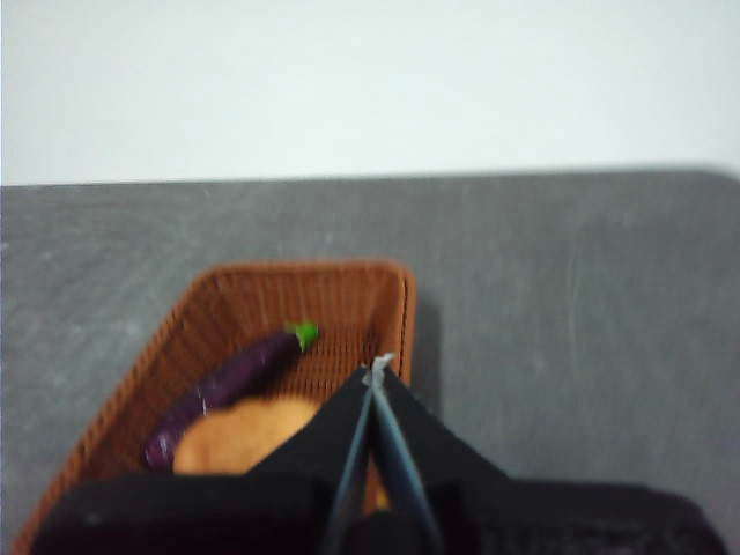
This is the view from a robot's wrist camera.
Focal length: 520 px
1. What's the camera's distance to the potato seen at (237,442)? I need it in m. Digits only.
0.299
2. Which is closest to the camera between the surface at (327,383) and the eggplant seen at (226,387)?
eggplant seen at (226,387)
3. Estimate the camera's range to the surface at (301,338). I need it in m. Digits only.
0.431
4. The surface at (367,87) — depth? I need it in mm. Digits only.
710
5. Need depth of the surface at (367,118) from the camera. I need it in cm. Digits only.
73.4
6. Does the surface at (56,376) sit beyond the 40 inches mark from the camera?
no
